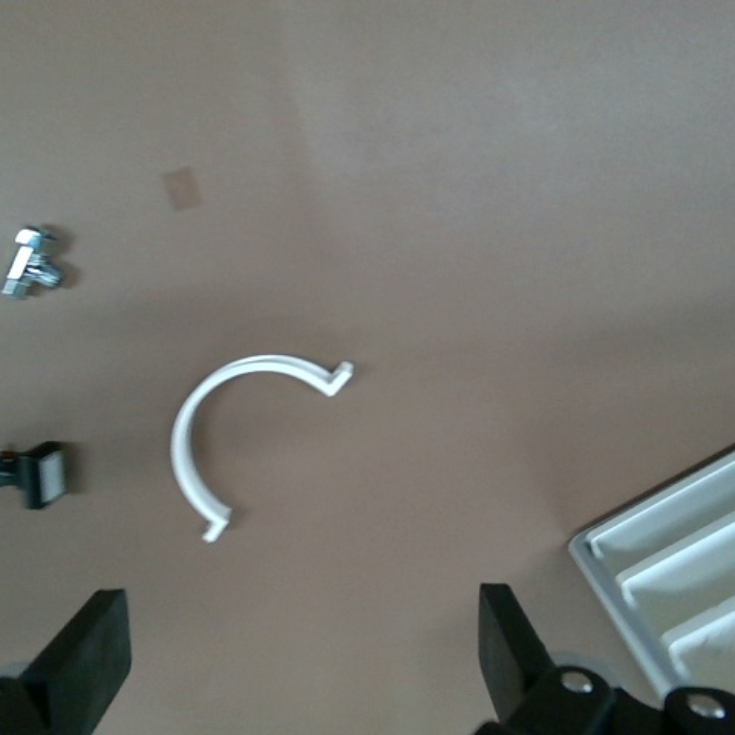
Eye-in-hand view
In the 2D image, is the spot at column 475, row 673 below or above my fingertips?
below

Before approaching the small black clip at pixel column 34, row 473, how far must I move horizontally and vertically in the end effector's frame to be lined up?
24.5 cm to the left / 4.8 cm down

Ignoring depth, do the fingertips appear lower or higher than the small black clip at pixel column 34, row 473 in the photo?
lower

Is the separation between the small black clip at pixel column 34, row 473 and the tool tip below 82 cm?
yes

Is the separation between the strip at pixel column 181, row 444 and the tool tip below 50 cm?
yes

